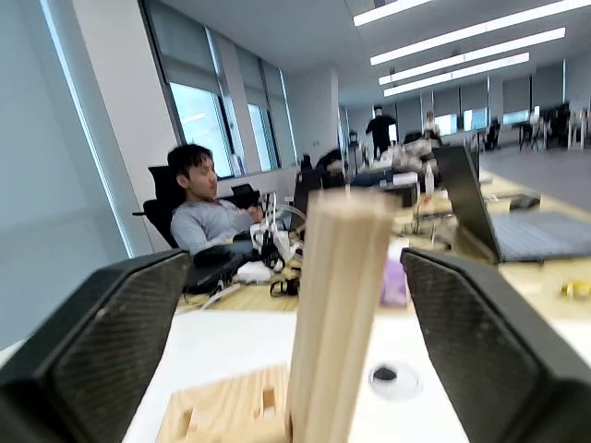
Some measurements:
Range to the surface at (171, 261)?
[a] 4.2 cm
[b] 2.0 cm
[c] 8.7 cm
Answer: c
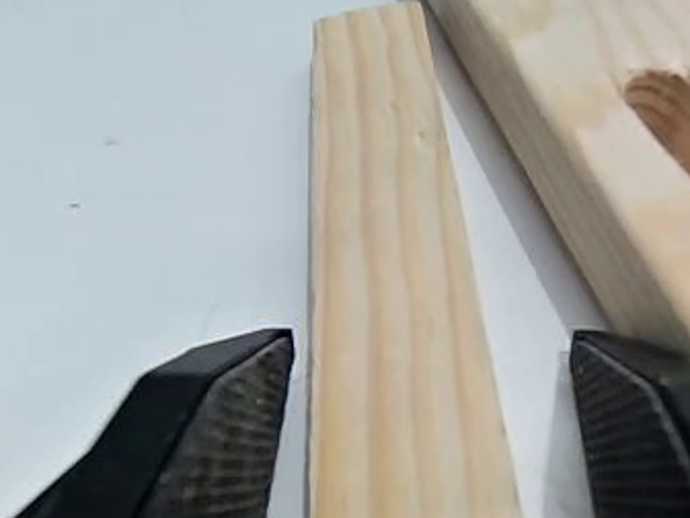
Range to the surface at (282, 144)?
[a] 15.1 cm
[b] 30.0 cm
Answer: a
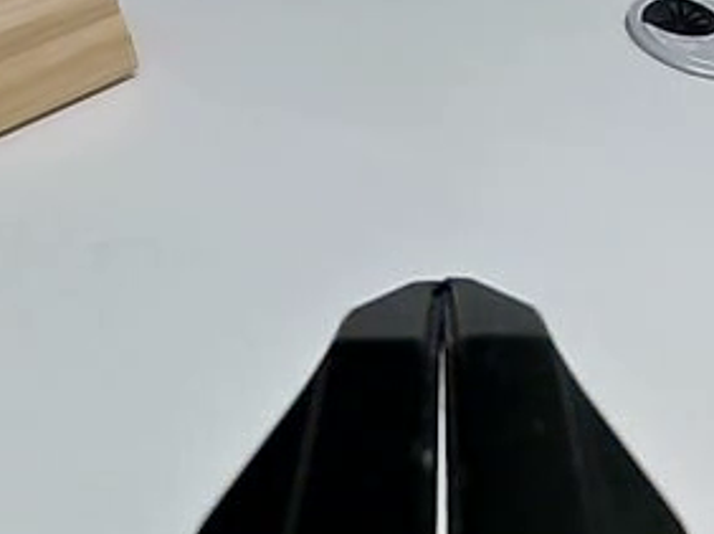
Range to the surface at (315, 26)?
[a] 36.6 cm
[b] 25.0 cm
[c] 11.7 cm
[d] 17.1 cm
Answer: b
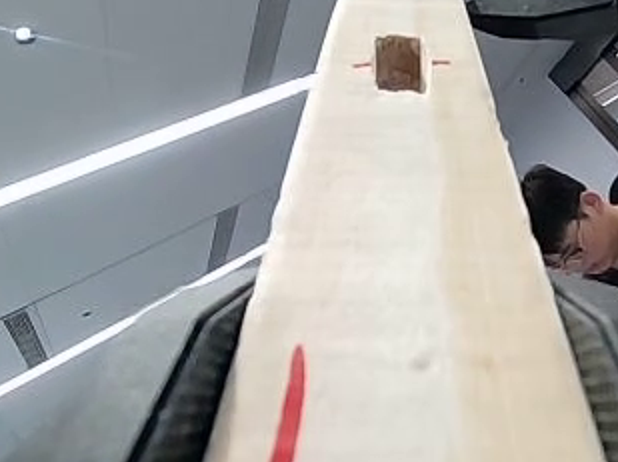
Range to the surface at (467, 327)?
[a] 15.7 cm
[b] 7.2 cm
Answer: b
